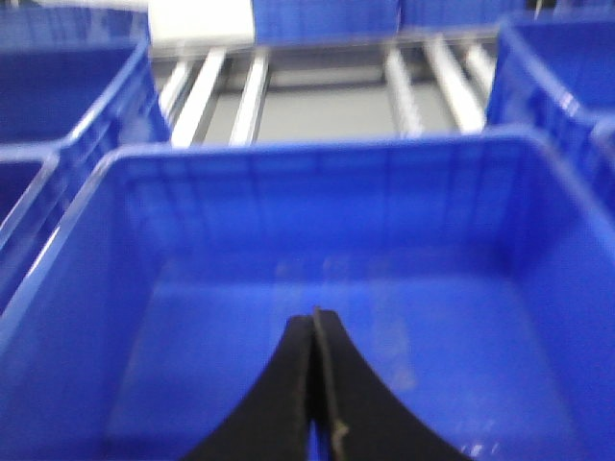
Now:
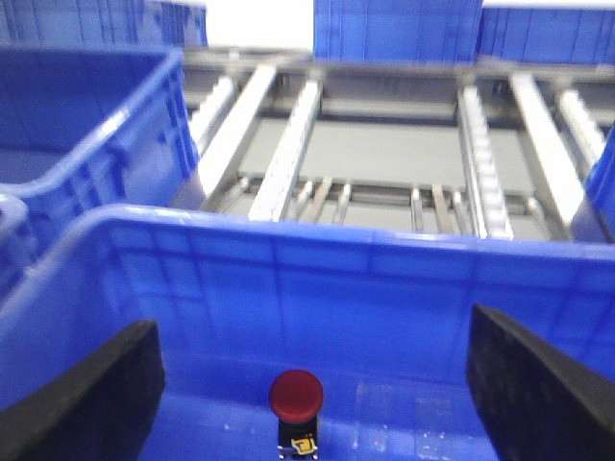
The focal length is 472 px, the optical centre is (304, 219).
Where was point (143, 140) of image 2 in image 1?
[130, 111]
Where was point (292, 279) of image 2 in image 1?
[265, 185]
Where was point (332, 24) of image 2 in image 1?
[269, 10]
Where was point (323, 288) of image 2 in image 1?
[288, 189]
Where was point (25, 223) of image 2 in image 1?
[60, 168]
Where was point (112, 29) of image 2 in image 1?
[64, 34]
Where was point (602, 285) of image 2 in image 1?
[472, 155]
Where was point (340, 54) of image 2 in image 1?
[280, 36]
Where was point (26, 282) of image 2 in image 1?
[79, 197]
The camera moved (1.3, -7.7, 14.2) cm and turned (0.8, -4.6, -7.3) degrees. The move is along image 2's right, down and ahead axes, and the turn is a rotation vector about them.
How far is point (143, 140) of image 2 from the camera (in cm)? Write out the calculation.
Match in image 1: (130, 111)
Lens distortion: small
Corrected for the turn = (130, 111) rotated by (-0.8, 4.6, 7.3) degrees = (186, 102)
Disparity in x = 186 − 143 = 43 px
Pixels from centre = 186 − 304 = -118 px
Depth = (focal length × move right − pixels from centre × move ahead) / disparity = (472 × 1.3 − (-118) × 14.2) / 43 = (613.6 − (-1675.6)) / 43 = 2289.2 / 43 = 53.2 cm
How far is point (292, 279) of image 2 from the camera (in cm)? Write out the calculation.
Match in image 1: (265, 185)
Lens distortion: small
Corrected for the turn = (265, 185) rotated by (-0.8, 4.6, 7.3) degrees = (307, 189)
Disparity in y = 189 − 279 = -90 px
Pixels from centre = 189 − 219 = -30 px
Depth = (focal length × move down − pixels from centre × move ahead) / disparity = (472 × (-7.7) − (-30) × 14.2) / (-90) = (-3634.4 − (-426)) / (-90) = -3208.4 / (-90) = 35.6 cm
